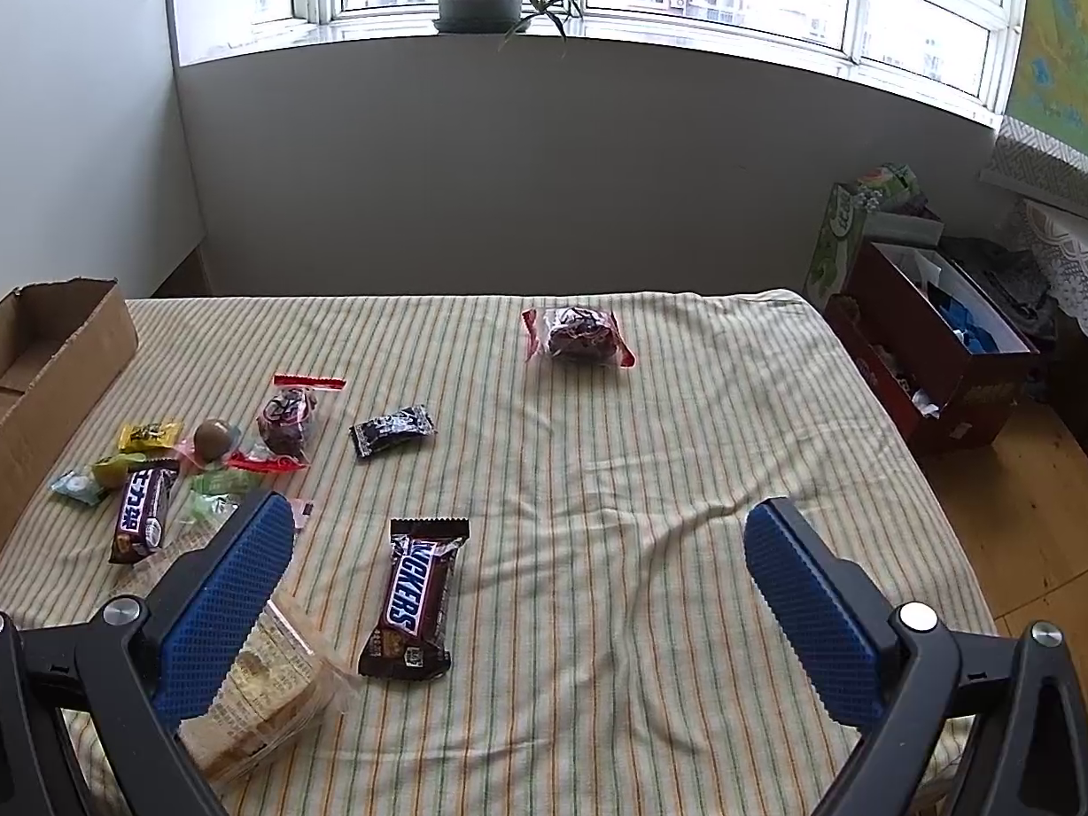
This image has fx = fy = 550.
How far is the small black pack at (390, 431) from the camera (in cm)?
34.9
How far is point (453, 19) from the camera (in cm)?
69.5
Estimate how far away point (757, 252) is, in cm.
88.2
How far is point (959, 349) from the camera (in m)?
0.517
